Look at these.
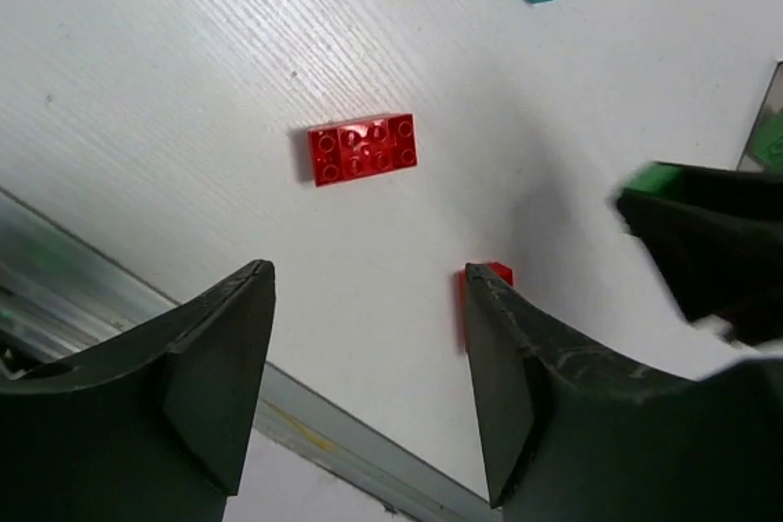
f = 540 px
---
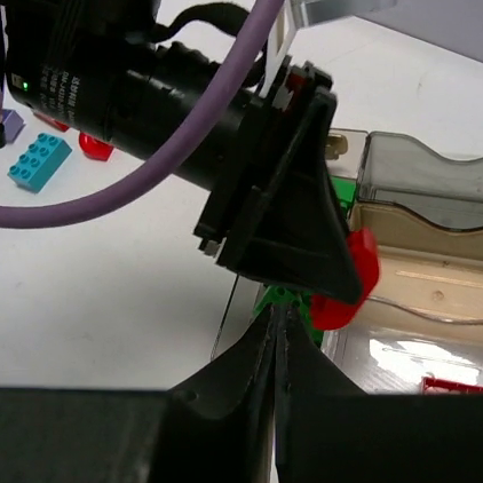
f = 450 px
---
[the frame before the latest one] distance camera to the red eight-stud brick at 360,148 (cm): 30.5
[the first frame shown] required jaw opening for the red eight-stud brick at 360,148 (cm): 3.3
